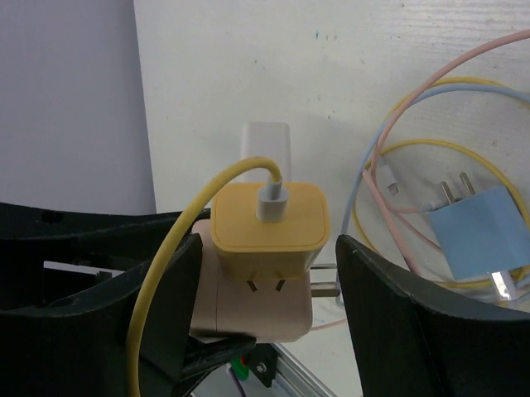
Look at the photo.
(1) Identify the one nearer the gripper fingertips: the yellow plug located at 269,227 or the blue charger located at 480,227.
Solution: The yellow plug
